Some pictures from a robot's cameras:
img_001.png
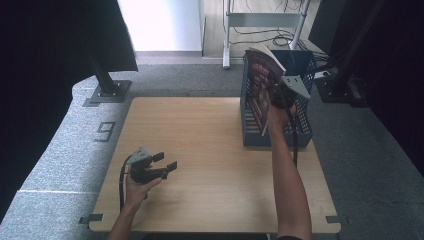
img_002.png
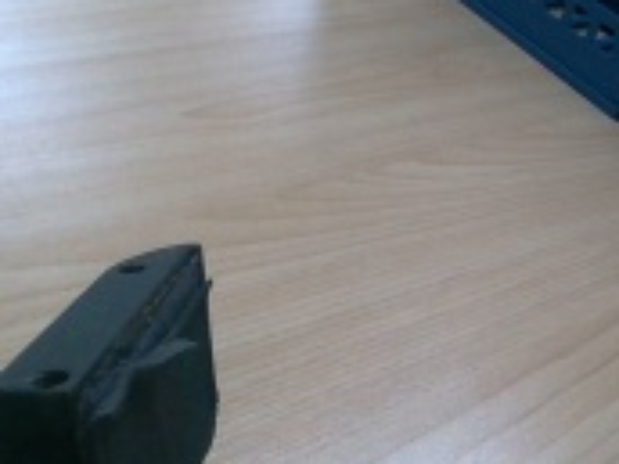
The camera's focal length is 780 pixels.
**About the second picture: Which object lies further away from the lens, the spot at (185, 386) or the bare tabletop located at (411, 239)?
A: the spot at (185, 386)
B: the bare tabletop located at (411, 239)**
B

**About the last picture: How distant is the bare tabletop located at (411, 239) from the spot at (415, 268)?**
14 millimeters

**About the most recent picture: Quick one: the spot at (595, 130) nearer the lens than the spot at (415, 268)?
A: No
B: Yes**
A

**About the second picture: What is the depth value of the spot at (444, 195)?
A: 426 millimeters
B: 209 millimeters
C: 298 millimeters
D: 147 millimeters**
C

